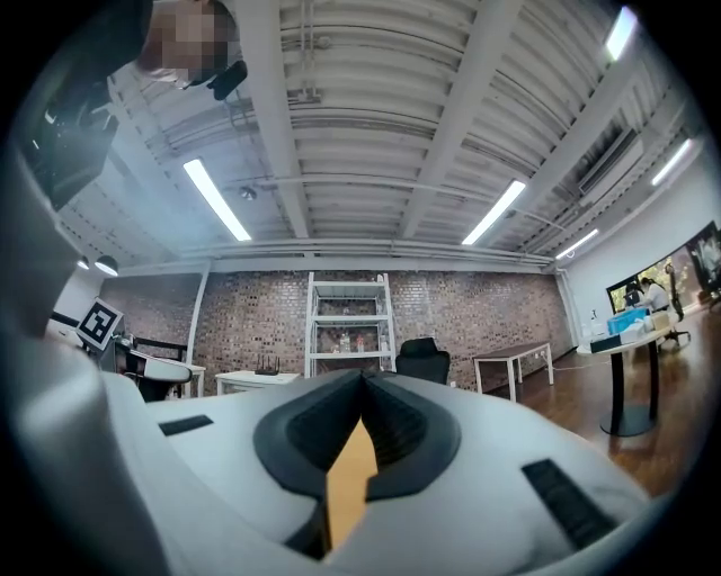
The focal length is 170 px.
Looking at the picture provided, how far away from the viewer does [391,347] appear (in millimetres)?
1847

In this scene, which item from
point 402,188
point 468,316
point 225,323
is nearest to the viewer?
point 402,188

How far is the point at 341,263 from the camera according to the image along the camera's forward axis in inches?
115.18

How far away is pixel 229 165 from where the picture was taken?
149.4 centimetres

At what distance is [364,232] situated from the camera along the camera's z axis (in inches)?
114.56

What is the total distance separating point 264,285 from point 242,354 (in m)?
1.19

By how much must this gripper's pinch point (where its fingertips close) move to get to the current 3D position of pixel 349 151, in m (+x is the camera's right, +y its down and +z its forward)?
(-0.116, -1.510, 1.452)

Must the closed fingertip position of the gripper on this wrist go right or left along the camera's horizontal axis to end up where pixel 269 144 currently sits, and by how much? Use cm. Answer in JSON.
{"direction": "left", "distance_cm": 79.7}

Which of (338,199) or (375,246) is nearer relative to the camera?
(338,199)

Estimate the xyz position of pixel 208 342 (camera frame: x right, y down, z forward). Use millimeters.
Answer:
(-2530, 944, 2202)

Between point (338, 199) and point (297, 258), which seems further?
point (297, 258)

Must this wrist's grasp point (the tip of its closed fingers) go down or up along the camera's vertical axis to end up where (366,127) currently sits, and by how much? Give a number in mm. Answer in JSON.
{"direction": "up", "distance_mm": 1606}

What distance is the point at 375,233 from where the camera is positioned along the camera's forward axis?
2.95 meters

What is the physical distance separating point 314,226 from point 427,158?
1.94m

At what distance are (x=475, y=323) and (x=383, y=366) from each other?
1.88m

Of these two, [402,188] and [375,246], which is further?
[375,246]

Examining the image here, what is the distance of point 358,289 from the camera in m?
2.29

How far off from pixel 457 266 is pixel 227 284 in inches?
173.33

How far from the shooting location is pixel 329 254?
9.761 ft

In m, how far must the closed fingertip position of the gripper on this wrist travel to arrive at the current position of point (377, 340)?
2.50

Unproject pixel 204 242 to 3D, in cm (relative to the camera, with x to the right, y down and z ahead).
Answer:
(-305.2, -85.0, 257.8)

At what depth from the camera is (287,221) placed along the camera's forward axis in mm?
2543

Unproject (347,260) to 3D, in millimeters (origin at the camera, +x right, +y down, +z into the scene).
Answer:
(-239, -449, 2961)

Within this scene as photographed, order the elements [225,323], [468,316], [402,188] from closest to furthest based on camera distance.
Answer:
[402,188] < [225,323] < [468,316]

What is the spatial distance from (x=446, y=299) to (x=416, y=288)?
0.60 meters

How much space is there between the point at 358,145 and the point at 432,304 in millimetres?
2533

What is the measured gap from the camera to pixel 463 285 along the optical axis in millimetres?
3010
